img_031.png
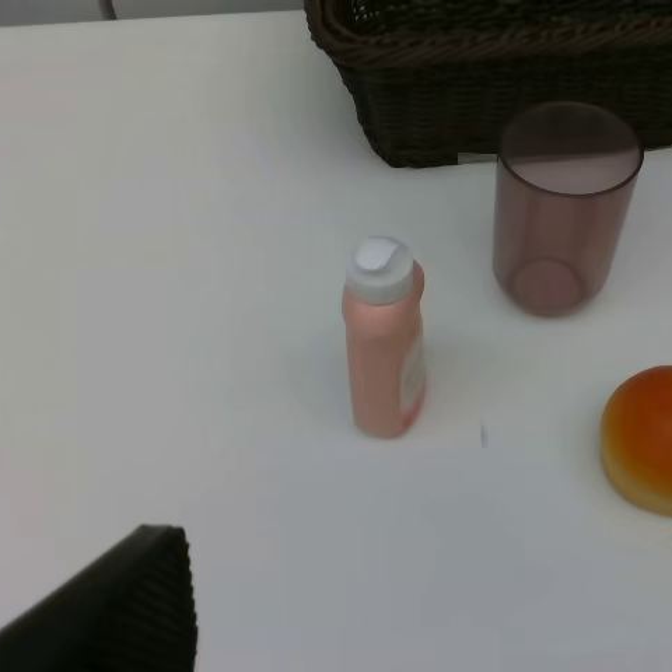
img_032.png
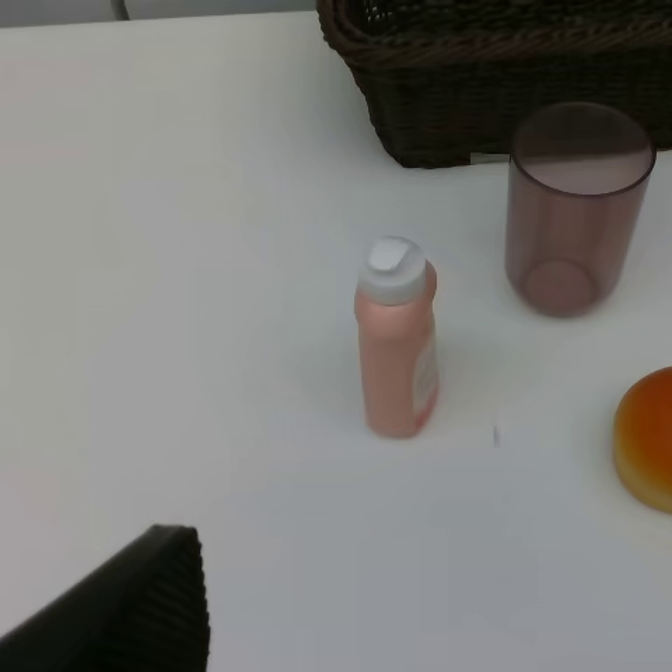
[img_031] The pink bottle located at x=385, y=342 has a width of 35 mm.
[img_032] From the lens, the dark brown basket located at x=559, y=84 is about 483 mm away.
